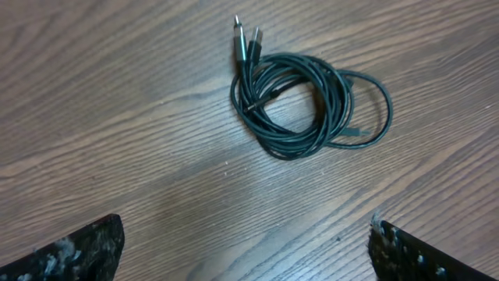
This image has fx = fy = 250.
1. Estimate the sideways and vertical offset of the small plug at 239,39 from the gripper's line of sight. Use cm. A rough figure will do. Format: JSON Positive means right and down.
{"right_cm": -1, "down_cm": -5}
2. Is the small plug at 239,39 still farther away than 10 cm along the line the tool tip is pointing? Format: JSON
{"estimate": true}
